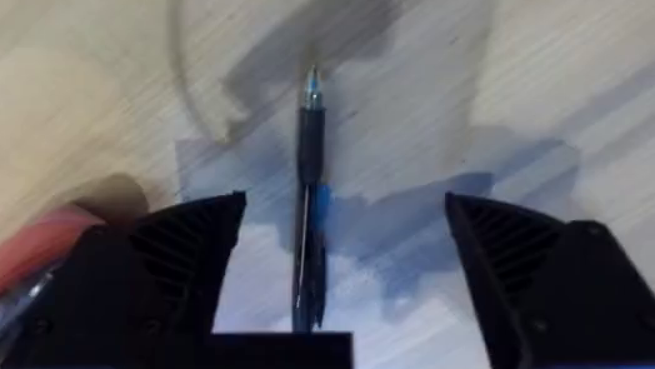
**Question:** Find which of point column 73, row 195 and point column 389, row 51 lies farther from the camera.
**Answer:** Point column 73, row 195 is further.

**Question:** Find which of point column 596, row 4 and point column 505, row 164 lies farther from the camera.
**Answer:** Point column 505, row 164 is further.

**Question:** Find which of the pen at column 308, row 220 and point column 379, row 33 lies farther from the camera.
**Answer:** The pen at column 308, row 220 is further.

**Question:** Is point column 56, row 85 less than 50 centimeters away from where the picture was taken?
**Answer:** yes

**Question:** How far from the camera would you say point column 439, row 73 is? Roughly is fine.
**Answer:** Close to 20 centimeters.

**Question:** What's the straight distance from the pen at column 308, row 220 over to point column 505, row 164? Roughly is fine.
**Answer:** That's roughly 10 centimeters.

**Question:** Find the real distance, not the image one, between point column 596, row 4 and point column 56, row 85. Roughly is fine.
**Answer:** Straight line: 24 centimeters.

